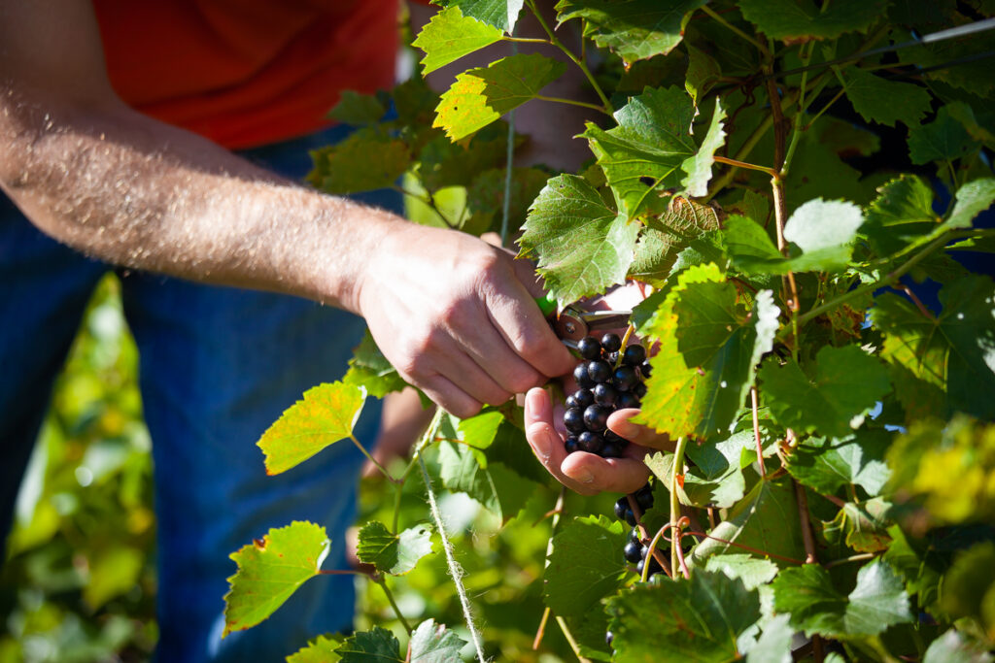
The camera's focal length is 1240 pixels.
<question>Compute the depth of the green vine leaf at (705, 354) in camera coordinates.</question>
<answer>The camera is 0.685 metres from the green vine leaf at (705, 354).</answer>
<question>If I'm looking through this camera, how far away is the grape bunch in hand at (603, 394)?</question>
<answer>Roughly 0.800 metres from the viewpoint.</answer>
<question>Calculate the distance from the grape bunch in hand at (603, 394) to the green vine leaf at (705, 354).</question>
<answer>0.128 metres or so.</answer>
